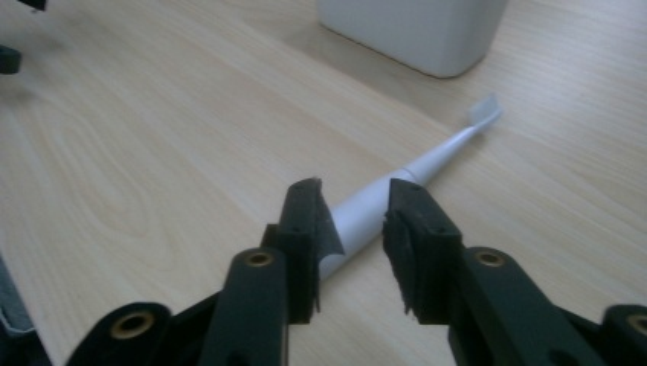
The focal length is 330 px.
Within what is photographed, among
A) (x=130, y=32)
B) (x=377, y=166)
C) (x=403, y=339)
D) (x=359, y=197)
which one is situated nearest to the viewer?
(x=403, y=339)

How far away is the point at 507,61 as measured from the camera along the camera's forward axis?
24.7cm

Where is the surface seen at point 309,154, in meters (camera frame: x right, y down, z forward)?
(-0.009, -0.018, 0.211)

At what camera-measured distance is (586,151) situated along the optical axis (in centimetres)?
19.6

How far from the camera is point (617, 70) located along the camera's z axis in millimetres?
233

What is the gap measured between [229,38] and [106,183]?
162 mm

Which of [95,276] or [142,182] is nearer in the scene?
[95,276]

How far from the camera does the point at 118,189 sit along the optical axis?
0.206 metres

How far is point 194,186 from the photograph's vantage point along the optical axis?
0.203 meters

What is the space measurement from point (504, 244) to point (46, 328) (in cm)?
23.1

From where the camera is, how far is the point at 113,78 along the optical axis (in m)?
0.272

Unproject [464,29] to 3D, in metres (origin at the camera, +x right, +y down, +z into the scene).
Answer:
(0.088, -0.095, 0.204)

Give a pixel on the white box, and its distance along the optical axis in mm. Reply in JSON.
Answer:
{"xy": [412, 29], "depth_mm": 221}

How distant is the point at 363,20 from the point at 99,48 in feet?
0.790

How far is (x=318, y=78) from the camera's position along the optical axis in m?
0.252

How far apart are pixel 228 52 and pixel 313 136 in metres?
0.125

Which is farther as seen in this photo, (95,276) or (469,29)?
(469,29)

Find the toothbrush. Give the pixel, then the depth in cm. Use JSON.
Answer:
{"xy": [441, 153], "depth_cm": 19.1}

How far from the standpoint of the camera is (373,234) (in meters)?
0.169
